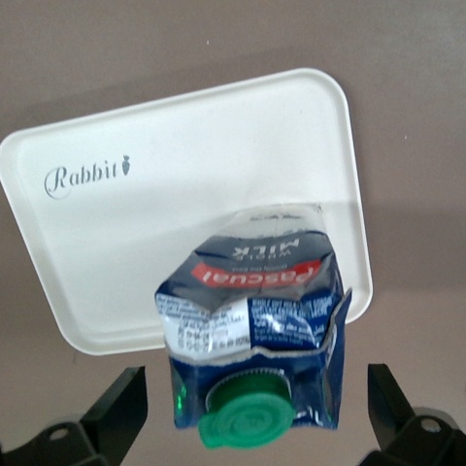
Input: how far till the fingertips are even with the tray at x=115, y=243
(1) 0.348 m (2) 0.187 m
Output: 2
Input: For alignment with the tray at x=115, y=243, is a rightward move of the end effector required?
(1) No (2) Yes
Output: 1
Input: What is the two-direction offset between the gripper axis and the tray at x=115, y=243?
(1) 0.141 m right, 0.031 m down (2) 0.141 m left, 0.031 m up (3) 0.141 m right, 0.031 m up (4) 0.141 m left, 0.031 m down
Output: 2
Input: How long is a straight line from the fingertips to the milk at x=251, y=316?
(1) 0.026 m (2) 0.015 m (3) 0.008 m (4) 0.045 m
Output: 4
